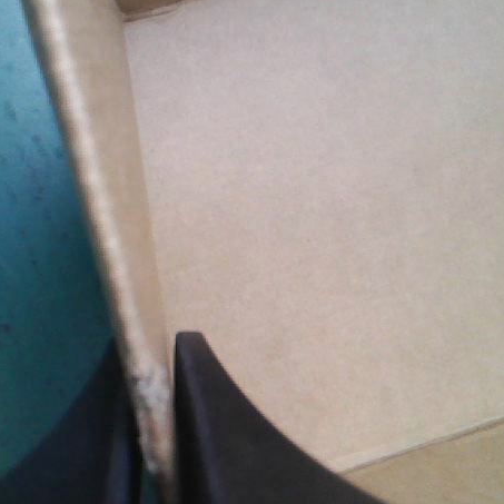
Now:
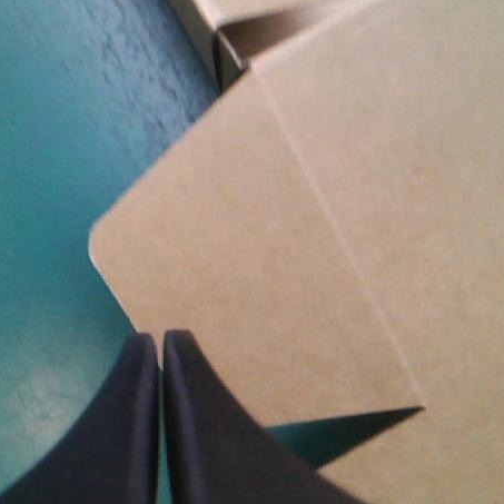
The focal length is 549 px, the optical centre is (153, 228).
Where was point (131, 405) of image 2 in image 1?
on the gripper
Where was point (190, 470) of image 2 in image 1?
on the gripper
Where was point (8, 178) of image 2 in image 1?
out of view
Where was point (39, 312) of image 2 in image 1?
out of view
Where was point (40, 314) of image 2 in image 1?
out of view
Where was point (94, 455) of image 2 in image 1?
on the gripper
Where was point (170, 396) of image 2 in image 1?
on the gripper
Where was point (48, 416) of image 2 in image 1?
out of view
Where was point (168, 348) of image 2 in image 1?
on the gripper
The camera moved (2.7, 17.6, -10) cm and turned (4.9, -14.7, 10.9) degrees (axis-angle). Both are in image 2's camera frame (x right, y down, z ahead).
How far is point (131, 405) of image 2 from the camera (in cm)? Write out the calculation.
Match in image 1: it moves with the camera, so can't triangulate
Depth by eye ≈ 8.6 cm
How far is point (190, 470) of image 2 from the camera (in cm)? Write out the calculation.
Match in image 1: it moves with the camera, so can't triangulate
Depth by eye ≈ 7.0 cm
